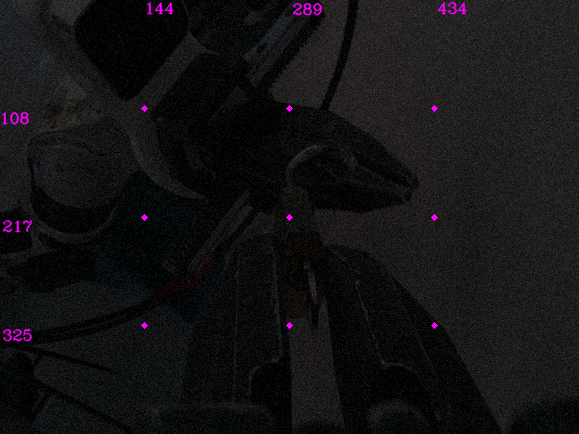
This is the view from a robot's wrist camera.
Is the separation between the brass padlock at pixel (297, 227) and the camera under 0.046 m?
No.

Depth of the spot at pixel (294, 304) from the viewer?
About 0.102 m.

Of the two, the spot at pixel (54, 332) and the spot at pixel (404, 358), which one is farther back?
Probably the spot at pixel (54, 332).

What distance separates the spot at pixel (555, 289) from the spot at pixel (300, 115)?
Roughly 0.127 m in a straight line.

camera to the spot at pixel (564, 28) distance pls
I'd estimate 0.262 m.

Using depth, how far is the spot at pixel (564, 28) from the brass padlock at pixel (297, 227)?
approx 0.255 m

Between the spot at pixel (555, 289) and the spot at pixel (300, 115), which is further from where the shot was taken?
The spot at pixel (555, 289) is more distant.

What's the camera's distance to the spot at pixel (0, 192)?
It's roughly 0.458 m from the lens.

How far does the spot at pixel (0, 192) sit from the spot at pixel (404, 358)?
Approximately 0.513 m.

